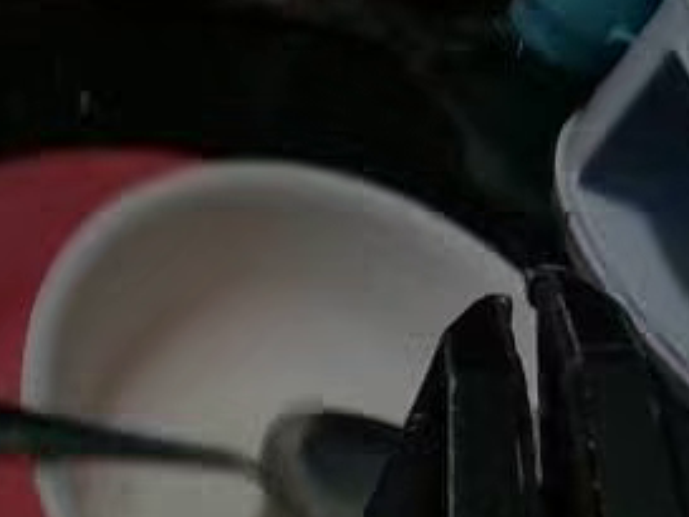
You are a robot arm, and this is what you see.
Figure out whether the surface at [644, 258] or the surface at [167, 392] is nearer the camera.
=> surface at [167, 392]
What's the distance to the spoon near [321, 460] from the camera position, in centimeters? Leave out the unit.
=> 23.8
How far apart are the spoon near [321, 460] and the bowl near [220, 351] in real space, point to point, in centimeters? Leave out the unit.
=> 3.9
